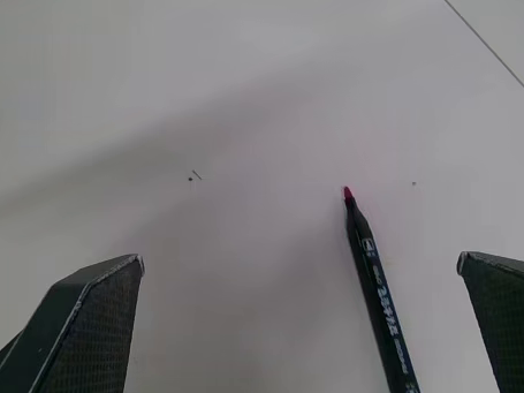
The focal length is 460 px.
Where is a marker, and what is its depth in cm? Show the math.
Position in the image: (404, 390)
Endpoints: (377, 349), (404, 341)
Size in pixels = sqrt((404 - 377)^2 + (349 - 341)^2) = 28 px
Actual size ≈ 1.1 cm
Distance from the camera = focal length * actual size / size in pixels = 460 * 1.1 / 28 = 18.1 cm
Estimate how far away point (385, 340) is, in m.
0.19
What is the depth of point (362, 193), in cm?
22.5
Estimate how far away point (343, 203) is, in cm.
22.5
